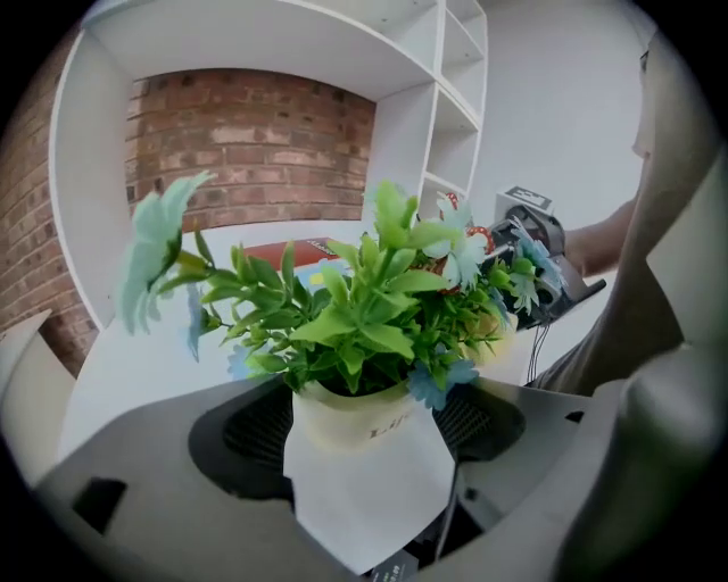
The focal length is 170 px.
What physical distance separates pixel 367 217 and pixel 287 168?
1.017 feet

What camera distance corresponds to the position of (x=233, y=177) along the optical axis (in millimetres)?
367

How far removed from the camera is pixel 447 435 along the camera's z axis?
0.07 meters

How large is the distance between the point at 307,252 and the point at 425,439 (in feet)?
1.27

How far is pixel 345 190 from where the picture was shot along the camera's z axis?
0.59 metres

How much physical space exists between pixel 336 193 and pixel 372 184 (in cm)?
14.5

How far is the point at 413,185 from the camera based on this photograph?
399 mm

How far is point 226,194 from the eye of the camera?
37.9cm

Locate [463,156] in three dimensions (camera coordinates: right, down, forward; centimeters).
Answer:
(35.6, -48.4, 48.1)

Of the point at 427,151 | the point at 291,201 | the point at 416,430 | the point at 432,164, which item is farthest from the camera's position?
the point at 432,164

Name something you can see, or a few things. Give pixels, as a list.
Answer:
- flower pot [355,418]

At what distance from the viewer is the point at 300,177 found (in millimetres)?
483

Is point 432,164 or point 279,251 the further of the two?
point 432,164

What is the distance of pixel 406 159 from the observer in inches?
15.39

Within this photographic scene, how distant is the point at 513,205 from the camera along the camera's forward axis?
144mm

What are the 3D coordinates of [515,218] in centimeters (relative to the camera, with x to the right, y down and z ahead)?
(16.0, -7.5, 14.1)

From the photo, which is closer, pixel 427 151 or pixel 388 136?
pixel 427 151

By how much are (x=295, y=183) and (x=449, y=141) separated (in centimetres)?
59.3
